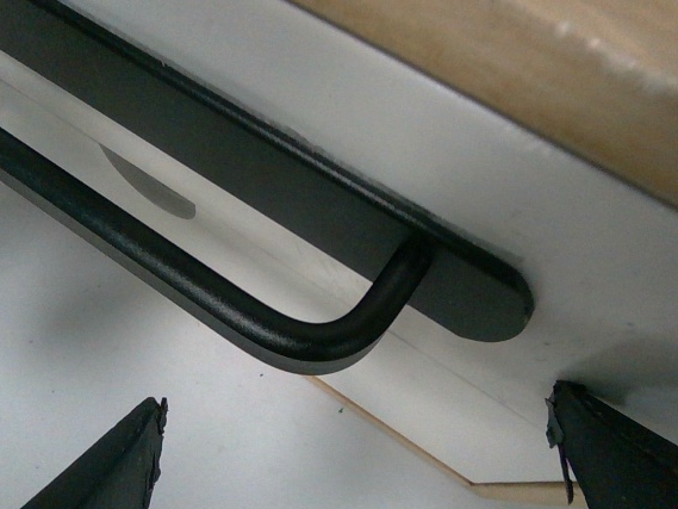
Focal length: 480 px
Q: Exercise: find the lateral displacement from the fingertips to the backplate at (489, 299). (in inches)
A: From here, 1.0 inches to the right.
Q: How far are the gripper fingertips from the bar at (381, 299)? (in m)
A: 0.030 metres from the fingertips.
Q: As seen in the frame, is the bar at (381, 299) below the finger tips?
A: No.
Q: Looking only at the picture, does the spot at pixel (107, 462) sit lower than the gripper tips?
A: Yes.
